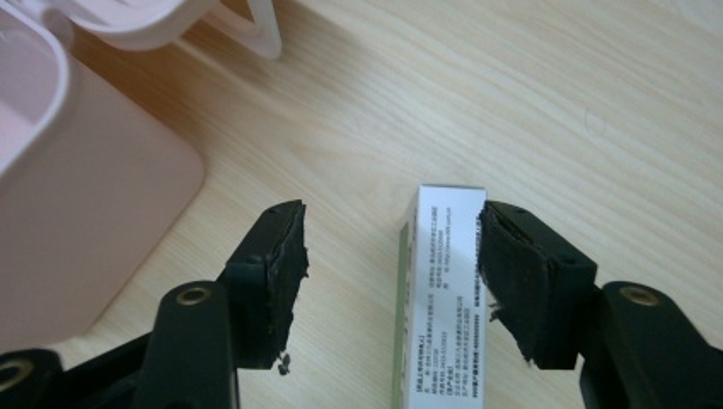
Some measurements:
I'm trying to figure out if the carton at (444, 299) or point (694, 270) is closer to the camera. Which? Format: JSON

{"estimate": "carton at (444, 299)"}

Next, the distance between point (219, 261) and the carton at (444, 299). (in centimetres) Format: JSON

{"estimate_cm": 16.1}

How far into the scene is point (167, 50), counting from the camera? (in centimetres) Format: JSON

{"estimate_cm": 27.2}

What is the distance between the camera and point (377, 174)? (in centimetres) Format: JSON

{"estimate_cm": 25.2}

how far away is point (277, 392) from the camera in this shot
(in centimetres) Format: JSON

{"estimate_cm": 23.0}

Quick one: depth of point (355, 84)? (in centimetres) Format: JSON

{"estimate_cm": 26.4}

Tell me how far into the scene point (219, 261) sits, measured from the camera. (in centimetres) Format: JSON

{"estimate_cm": 24.5}

In this picture, how far from the camera is point (546, 142)? (in centimetres) Format: JSON

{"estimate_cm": 25.2}

